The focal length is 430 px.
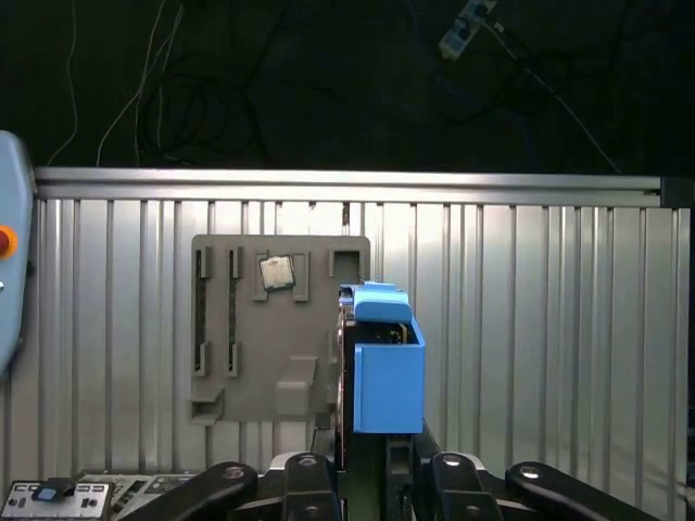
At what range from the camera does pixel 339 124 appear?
4.396ft

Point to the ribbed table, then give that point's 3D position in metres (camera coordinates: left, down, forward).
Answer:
(543, 327), at (-0.236, 0.074, 0.515)

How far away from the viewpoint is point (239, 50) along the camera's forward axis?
1.341 m

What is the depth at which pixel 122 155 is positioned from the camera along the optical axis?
1352 millimetres

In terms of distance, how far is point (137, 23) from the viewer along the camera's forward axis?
135.8 cm

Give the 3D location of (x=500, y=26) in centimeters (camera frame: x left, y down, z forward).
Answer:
(-47.8, -75.1, 133.2)

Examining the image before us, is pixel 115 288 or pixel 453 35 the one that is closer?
pixel 115 288

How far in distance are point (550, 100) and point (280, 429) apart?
1.313 meters

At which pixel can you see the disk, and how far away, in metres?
[388, 375], 0.113 metres

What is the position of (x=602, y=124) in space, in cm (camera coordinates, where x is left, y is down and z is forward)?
(-80.5, -44.9, 134.5)

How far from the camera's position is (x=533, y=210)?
0.514 metres

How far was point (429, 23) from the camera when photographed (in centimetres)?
133.0

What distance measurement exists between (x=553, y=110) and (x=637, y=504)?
3.861 ft

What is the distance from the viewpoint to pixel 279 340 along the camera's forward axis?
1.643ft

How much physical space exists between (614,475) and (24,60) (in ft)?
6.049

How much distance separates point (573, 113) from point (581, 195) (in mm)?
1019

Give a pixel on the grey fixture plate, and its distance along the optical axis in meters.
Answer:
(244, 327), 0.500 meters

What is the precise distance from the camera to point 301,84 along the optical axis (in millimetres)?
1338

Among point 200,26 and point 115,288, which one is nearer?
point 115,288

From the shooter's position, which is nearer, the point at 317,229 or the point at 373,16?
the point at 317,229
